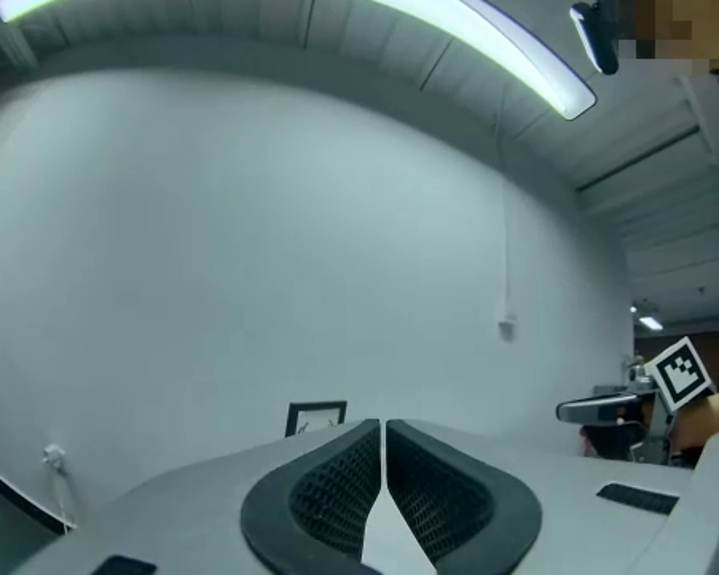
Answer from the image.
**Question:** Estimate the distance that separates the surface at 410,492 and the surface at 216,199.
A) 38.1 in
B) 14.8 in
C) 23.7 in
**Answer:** A

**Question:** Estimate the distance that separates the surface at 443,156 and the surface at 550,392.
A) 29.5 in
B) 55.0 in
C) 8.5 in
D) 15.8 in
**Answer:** B

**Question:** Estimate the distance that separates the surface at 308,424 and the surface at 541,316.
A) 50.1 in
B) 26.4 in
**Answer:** A

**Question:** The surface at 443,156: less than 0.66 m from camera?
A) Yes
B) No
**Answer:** B

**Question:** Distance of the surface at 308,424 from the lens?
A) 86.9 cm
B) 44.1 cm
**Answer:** B

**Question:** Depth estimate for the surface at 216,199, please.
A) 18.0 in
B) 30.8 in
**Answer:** B

